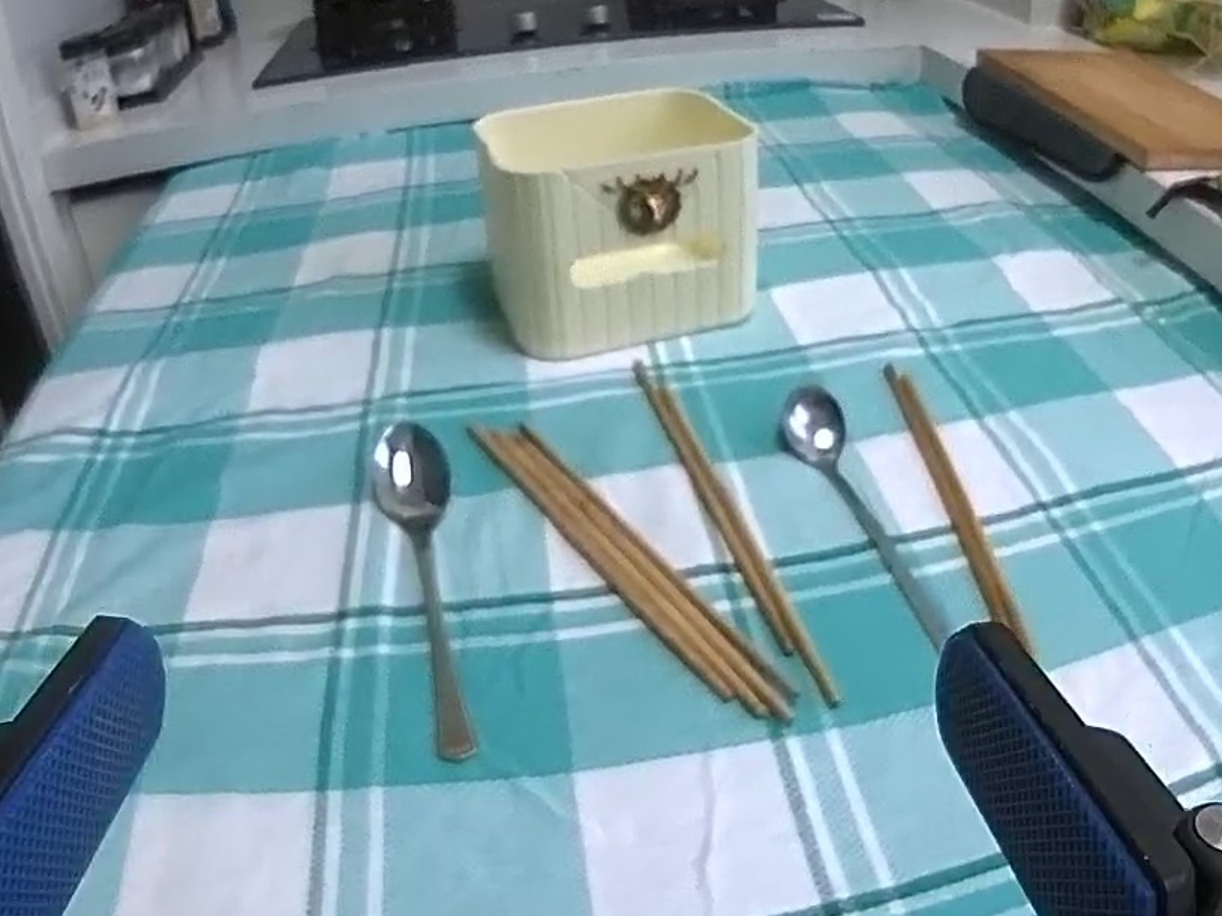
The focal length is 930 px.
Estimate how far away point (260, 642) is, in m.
0.385
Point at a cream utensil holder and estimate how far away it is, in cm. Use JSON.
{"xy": [622, 207], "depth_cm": 51.8}
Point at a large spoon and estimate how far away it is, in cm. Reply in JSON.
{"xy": [405, 463], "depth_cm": 45.8}
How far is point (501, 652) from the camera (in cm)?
37.4
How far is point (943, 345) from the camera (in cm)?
53.8
